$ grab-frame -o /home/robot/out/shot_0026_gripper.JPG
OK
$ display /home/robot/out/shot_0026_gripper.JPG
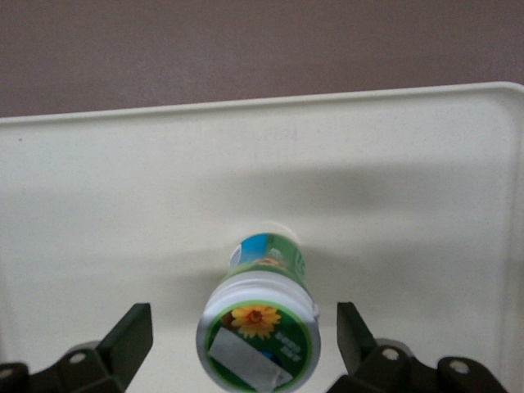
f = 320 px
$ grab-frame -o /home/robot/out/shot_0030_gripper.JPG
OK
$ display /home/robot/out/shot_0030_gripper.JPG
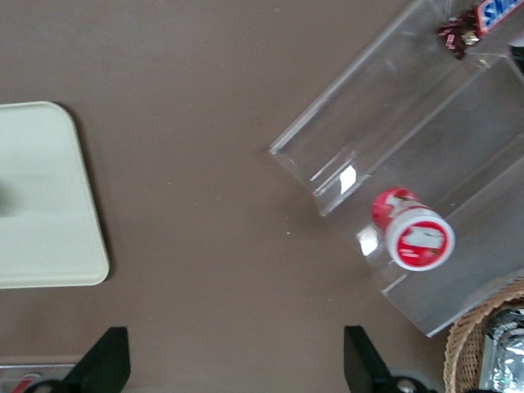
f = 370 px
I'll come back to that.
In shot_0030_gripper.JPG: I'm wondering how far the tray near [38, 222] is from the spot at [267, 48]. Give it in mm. 399
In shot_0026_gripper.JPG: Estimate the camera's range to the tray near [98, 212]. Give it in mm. 216
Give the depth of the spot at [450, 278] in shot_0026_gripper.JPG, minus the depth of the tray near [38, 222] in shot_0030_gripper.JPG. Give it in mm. -309
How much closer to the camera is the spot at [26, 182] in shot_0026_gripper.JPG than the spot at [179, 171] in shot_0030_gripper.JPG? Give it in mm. 273
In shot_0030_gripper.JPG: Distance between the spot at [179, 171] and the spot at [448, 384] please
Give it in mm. 487
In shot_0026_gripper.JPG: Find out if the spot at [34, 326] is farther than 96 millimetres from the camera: Yes.
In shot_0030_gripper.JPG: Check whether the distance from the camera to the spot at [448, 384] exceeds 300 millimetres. Yes.
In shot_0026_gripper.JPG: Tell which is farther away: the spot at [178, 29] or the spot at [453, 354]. spot at [453, 354]
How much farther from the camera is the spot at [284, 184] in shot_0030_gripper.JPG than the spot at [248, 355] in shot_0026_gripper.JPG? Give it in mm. 352
